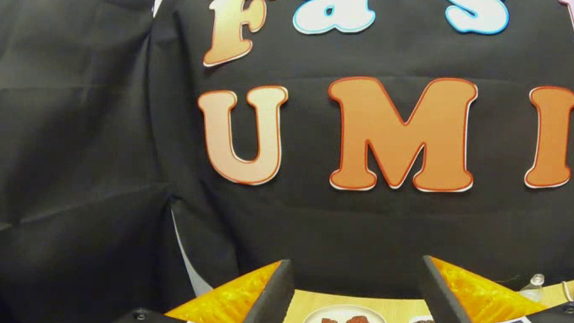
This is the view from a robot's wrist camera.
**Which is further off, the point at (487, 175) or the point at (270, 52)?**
point at (270, 52)

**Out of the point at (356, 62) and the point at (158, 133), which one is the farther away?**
point at (158, 133)

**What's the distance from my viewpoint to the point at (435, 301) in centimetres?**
10

